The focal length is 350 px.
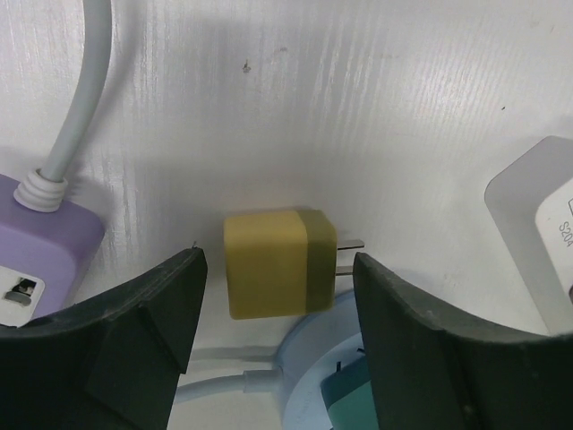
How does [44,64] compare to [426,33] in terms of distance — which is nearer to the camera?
[44,64]

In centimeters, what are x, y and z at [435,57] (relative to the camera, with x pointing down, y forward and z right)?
(-6.8, 14.6, 6.1)

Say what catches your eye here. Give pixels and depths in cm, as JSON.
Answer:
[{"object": "purple power strip", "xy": [36, 242], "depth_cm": 11.0}, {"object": "yellow plug", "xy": [279, 262], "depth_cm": 13.7}, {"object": "tabletop", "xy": [358, 107], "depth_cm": 14.7}]

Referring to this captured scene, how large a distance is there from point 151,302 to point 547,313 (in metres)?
0.225

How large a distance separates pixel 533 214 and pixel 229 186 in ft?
0.434

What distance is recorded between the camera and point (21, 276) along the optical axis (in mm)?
114

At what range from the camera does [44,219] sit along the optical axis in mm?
117

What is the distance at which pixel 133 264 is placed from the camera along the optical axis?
0.500ft

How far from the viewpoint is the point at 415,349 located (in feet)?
0.240

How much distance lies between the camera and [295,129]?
0.477 feet

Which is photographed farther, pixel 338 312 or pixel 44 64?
pixel 338 312

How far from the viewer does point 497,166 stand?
17.3 cm

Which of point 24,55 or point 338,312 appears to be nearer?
point 24,55

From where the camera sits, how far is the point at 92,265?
149 millimetres

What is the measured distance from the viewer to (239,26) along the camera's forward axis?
0.417ft

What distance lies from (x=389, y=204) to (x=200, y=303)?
0.097 m

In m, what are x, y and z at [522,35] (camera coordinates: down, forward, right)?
(-0.079, 0.150, 0.101)
